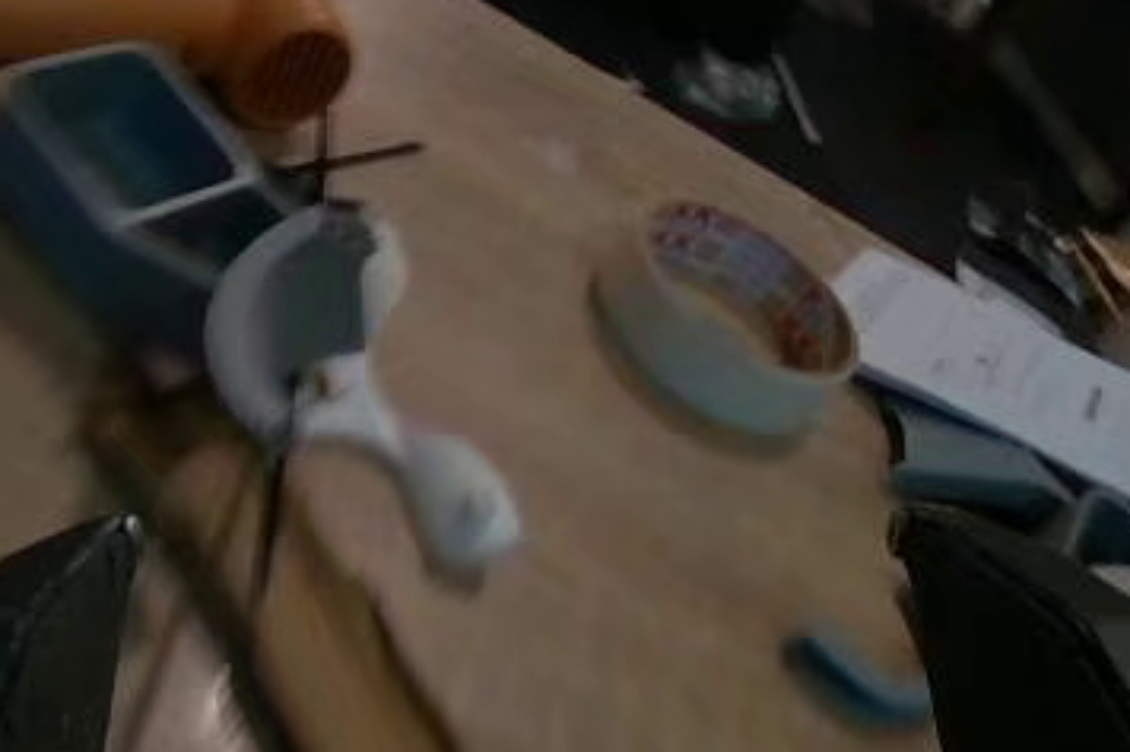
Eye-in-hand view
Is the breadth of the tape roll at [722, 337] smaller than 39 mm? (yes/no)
No.
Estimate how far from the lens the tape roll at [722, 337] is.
The camera is 42.8 cm from the tape roll at [722, 337].
